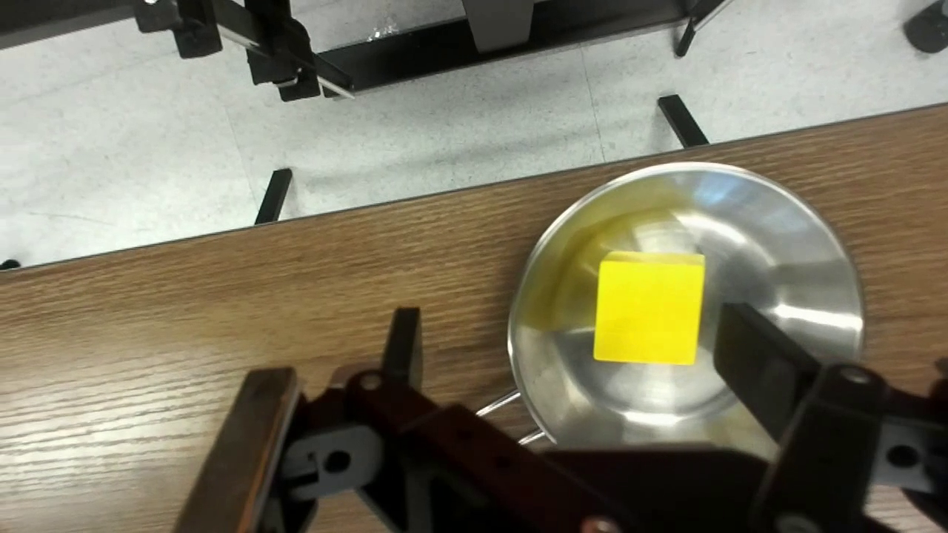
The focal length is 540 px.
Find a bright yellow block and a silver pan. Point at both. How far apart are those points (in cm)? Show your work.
Bright yellow block: pixel (649, 282), depth ≈ 20.9 cm
Silver pan: pixel (679, 208), depth ≈ 22.9 cm
Offset in the image plane ≈ 3.6 cm
Depth offset = 22.9 - 20.9 = 2.0 cm
Distance = sqrt(offset in the image plane^2 + depth offset^2) = sqrt(3.6^2 + 2.0^2) = 4.1 cm
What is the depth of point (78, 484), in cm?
27.7
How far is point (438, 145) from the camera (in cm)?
92.9
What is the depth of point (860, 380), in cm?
11.3
